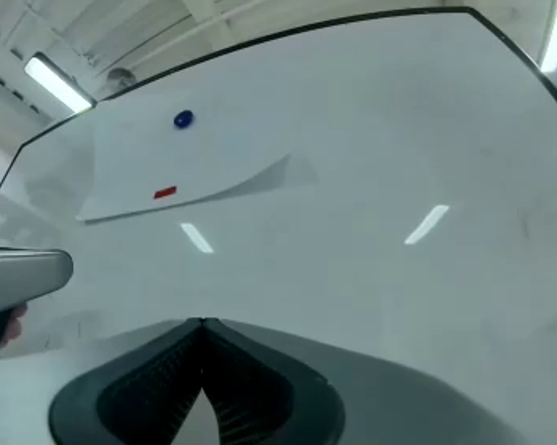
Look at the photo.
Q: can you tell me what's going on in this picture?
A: a dark gripper is in front of a whiteboard where a blank white sheet of paper hangs from a blue magnet, with a bit of red near its lower edge.
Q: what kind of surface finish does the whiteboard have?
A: it's smooth and glossy, with bright reflections of the lights on it.
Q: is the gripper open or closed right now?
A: it looks closed, with the tips together
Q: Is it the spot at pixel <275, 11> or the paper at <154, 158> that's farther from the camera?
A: The spot at pixel <275, 11>.
